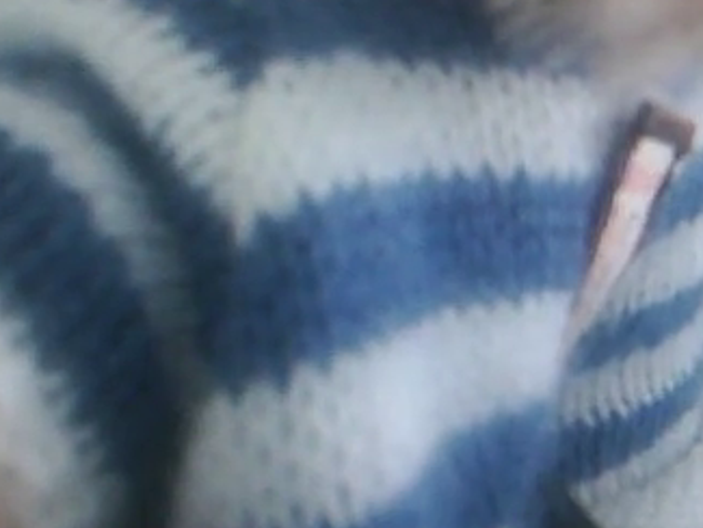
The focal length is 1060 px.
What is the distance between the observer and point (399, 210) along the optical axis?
79 mm

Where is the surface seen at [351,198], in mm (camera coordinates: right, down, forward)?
(0, -5, 76)

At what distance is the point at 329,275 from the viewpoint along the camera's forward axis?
0.245 feet

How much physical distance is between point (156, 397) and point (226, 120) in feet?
0.07

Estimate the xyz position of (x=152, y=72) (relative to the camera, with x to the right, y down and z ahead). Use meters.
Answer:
(-0.014, -0.014, 0.077)

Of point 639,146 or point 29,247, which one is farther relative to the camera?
point 639,146

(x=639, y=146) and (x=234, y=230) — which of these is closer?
(x=234, y=230)

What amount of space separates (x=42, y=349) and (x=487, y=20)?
43 mm

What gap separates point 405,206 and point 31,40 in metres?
0.03

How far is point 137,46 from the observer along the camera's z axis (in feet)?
0.26

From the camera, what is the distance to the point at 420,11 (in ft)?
0.27

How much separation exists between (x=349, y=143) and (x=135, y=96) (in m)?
0.02

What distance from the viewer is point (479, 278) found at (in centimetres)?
8.4

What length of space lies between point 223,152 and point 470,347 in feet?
0.08

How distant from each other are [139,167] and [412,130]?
0.067 ft

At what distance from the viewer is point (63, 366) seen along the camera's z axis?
2.87 inches

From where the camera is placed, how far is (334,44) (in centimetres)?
7.8

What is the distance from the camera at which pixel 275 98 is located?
0.08m

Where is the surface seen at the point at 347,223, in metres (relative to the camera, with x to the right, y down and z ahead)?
(0.000, -0.003, 0.076)

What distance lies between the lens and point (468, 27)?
8.5cm
